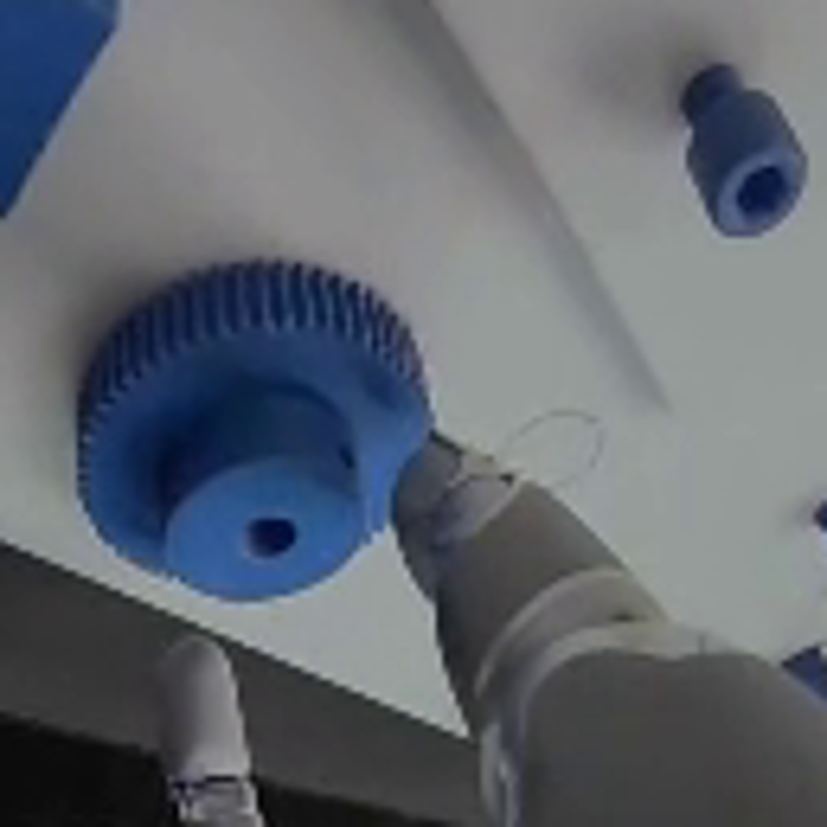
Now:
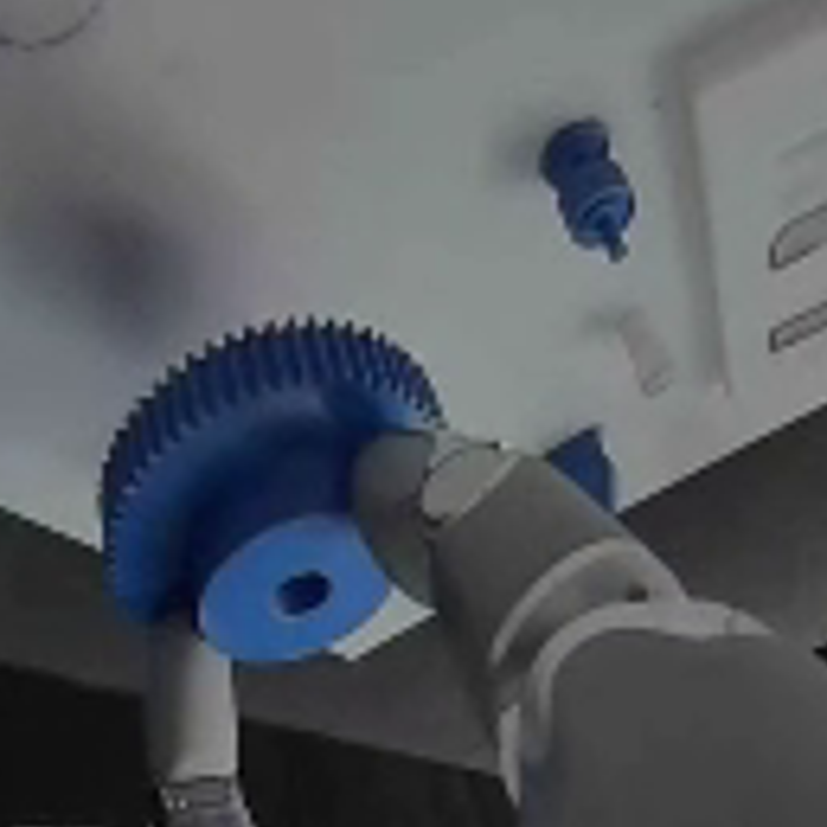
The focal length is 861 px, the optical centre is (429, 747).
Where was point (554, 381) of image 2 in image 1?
[797, 622]
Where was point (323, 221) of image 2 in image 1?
[677, 559]
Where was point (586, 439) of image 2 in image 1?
[811, 651]
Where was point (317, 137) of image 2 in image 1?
[687, 521]
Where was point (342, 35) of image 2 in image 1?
[716, 474]
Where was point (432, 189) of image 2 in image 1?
[747, 537]
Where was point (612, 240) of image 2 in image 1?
out of view
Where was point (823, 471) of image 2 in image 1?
out of view
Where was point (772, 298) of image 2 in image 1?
out of view
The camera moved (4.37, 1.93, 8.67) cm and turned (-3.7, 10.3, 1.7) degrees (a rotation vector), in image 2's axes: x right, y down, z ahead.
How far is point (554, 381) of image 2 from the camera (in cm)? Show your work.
Match in image 1: (797, 622)
Lens distortion: too large to triangulate
Estimated depth ≈ 21.6 cm
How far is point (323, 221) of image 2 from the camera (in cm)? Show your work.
Match in image 1: (677, 559)
Lens distortion: too large to triangulate
Estimated depth ≈ 14.4 cm
